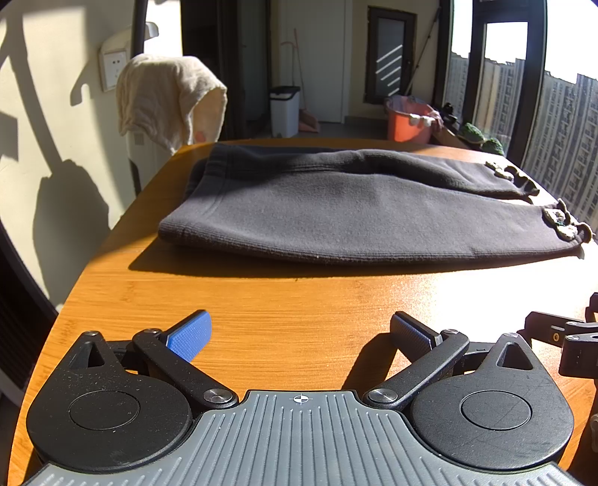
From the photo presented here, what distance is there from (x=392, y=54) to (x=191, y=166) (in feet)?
8.140

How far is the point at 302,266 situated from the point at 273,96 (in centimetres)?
199.1

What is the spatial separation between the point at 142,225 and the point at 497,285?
31.2 centimetres

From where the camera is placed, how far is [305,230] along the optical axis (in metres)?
0.217

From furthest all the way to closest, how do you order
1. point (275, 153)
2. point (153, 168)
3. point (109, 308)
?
point (153, 168) → point (275, 153) → point (109, 308)

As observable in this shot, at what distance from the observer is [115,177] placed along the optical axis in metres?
0.576

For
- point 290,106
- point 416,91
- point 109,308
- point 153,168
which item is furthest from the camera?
point 416,91

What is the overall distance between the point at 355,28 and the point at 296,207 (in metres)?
2.497

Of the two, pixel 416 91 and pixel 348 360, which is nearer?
pixel 348 360

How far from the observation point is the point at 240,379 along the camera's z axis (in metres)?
0.129

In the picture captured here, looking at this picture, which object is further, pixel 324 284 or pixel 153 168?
pixel 153 168

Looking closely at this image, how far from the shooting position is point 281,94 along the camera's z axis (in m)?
1.829

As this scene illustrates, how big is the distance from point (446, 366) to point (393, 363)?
0.066 metres

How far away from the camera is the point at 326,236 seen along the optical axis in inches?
8.27

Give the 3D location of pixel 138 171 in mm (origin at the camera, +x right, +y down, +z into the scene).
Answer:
(-323, -152, 477)

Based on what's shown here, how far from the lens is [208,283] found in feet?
0.593

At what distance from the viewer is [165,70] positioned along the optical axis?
0.350 metres

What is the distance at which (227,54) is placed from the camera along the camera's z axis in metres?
1.326

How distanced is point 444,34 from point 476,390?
2.794m

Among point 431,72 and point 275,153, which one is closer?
point 275,153

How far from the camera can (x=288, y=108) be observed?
1875 mm

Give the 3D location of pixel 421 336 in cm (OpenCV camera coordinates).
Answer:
(5.0, 3.7, 10.5)

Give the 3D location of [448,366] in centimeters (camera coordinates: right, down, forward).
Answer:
(4.9, 3.9, 7.6)
